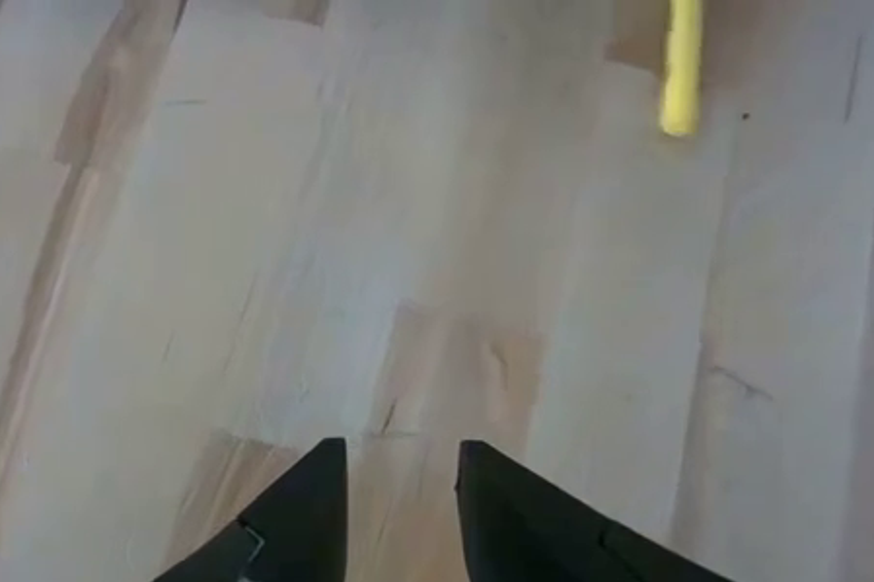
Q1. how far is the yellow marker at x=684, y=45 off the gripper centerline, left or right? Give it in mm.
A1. 103 to the right

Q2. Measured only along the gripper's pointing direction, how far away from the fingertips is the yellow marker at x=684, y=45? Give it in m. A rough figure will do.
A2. 0.14

